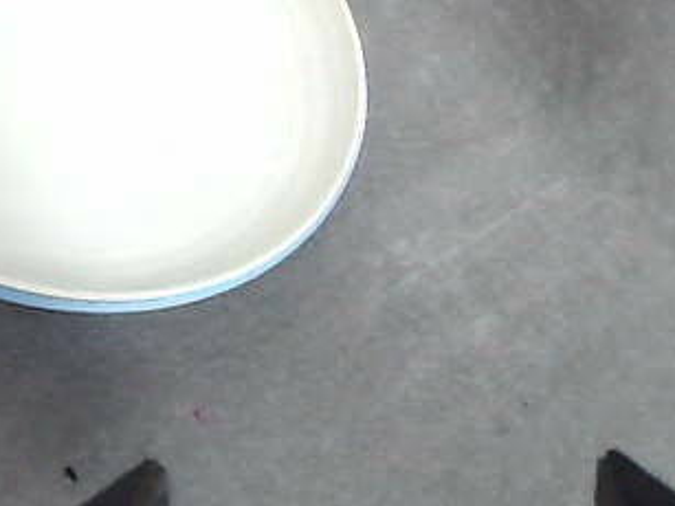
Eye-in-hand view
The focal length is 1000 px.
Measured from the camera, the closer of the white plate at pixel <42, 25> and the surface at <599, 210> is the white plate at pixel <42, 25>.
The distance between the lens and the surface at <236, 86> is 38.3 cm.
Along the optical axis, the surface at <519, 84> is offset behind the surface at <396, 322> by 7.0 cm.
